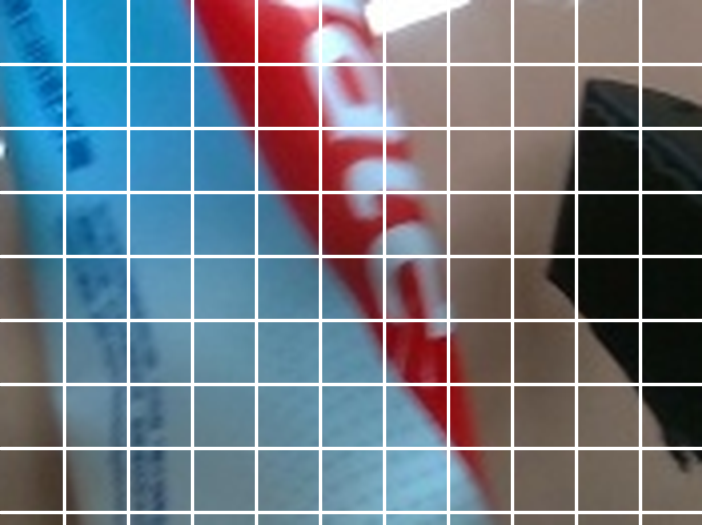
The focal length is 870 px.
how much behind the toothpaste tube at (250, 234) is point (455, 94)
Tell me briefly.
Point (455, 94) sits 4.1 cm further back.
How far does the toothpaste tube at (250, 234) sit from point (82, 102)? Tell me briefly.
Around 2.1 cm.
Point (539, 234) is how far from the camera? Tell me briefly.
Around 12.3 cm.
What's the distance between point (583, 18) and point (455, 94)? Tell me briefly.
Straight line: 2.1 cm.
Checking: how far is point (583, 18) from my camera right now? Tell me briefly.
I'd estimate 12.3 cm.
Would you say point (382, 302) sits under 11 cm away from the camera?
yes
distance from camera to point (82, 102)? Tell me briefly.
That's 8.1 cm.
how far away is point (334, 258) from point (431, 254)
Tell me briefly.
The distance is about 0.9 cm.
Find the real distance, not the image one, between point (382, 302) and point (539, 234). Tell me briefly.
5.0 cm or so.
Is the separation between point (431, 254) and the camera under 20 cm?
yes
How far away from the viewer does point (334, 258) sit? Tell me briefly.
Approximately 7.8 cm.
